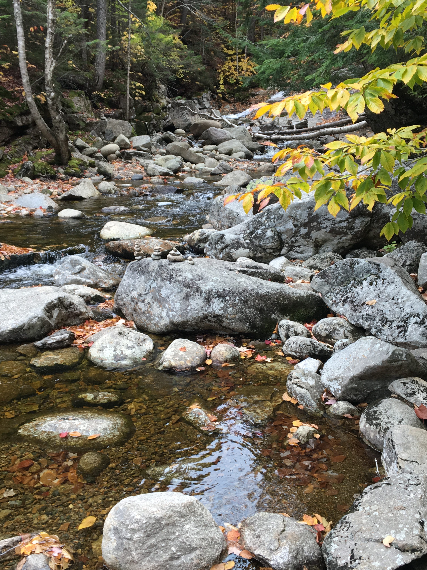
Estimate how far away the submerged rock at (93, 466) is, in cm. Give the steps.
Edge pixels: (78, 463), (109, 463)
Actual size ~ 25.5 cm
Size in the image = 109 - 78 = 31 px
Focal length ~ 380 px
Depth = focal length * actual size / size in the image = 380 * 25.5 / 31 = 312.6 cm
